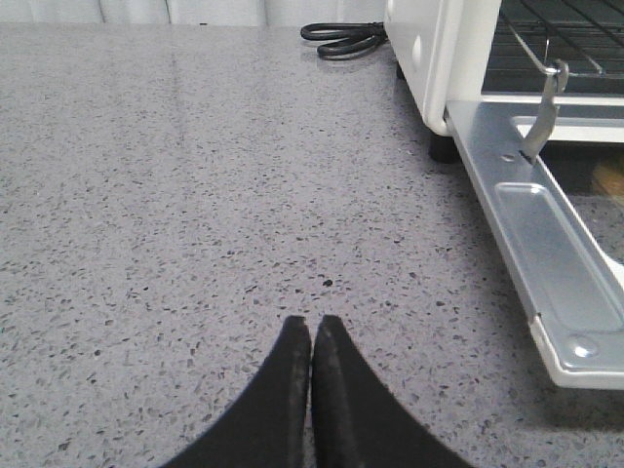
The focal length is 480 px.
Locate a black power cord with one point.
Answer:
(342,38)

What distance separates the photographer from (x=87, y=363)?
0.168 metres

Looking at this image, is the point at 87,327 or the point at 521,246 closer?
the point at 521,246

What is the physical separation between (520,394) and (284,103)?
0.264 metres

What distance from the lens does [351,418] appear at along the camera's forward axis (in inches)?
2.83

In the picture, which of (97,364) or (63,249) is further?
(63,249)

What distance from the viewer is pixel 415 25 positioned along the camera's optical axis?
27.9 centimetres

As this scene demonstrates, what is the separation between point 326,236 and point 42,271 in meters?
0.123

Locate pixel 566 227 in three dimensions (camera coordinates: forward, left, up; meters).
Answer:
(0.170, -0.089, -0.005)

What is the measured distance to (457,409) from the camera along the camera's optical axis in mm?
153

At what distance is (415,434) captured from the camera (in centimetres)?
6.8

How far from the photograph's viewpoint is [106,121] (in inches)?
13.09

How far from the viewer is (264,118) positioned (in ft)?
1.113

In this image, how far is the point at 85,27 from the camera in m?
0.534

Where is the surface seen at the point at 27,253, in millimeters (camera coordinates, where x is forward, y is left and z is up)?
(216, 127, -18)

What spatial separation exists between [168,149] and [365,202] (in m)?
0.131

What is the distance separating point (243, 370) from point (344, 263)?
0.217 ft

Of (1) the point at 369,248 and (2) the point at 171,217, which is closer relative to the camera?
(1) the point at 369,248
